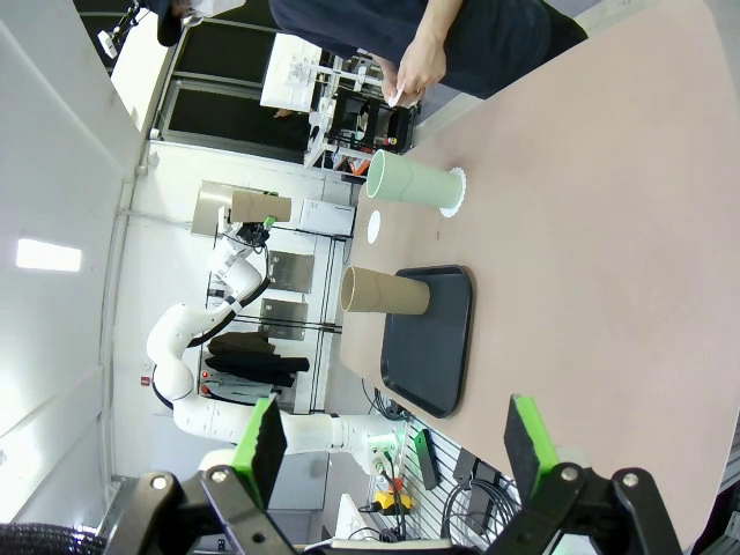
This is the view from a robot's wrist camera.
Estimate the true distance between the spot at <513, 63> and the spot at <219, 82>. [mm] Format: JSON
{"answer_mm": 4633}
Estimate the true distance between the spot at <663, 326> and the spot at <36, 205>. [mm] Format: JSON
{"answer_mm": 3180}
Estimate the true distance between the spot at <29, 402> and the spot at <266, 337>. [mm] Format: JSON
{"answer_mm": 2660}
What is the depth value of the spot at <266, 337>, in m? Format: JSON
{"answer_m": 4.479}
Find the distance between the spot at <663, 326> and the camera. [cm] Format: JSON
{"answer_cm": 32.9}
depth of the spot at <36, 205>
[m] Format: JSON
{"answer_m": 2.110}
